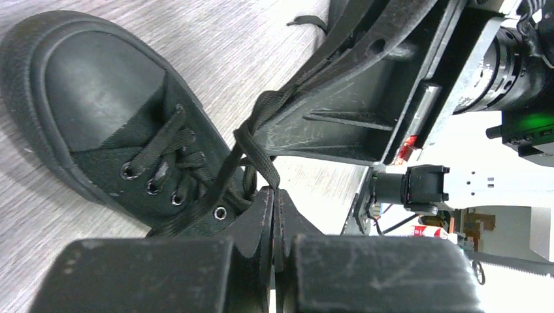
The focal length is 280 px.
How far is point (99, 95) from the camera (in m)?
0.125
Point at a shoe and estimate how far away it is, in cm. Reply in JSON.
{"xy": [116, 126], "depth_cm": 13.2}
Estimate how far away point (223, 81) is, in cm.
25.0
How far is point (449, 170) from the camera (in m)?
0.476
